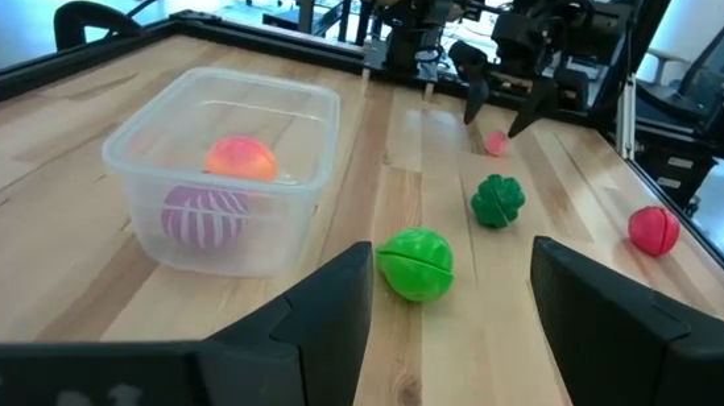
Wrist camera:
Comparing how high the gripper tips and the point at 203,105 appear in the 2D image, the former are lower.
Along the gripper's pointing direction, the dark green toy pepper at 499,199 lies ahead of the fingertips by 263 mm.
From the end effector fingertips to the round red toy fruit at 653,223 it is 390 mm.
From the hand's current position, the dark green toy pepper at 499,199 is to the right.
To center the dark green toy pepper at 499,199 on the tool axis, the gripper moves 69 mm right and 90 mm down.
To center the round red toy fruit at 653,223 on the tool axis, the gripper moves 231 mm right and 126 mm down.
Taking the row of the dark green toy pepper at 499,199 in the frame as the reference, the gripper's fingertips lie below it.
